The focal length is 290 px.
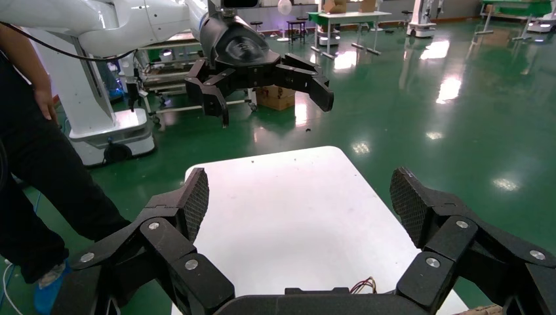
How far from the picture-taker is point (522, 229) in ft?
4.529

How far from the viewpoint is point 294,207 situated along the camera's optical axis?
76.3cm

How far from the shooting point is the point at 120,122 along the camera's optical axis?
195.4cm

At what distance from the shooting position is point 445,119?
7.547 feet

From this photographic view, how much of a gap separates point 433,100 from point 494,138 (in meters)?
0.701

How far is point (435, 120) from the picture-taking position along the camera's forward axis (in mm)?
2291

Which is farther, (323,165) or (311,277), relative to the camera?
(323,165)

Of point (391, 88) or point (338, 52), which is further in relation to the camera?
point (338, 52)

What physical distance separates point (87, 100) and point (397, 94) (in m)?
2.540

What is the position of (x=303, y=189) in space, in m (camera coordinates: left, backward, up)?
(-0.069, -0.825, -0.084)

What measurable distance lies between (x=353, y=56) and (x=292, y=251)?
3804 mm

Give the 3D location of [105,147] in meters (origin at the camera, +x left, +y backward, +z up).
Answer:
(1.185, -1.936, 0.093)

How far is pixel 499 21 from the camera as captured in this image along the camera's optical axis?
514.0 centimetres

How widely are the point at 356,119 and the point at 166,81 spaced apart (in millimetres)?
1694

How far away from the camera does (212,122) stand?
8.061 ft

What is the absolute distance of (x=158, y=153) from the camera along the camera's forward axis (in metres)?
2.084

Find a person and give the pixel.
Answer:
(33, 137)

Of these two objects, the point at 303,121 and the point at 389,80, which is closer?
the point at 303,121
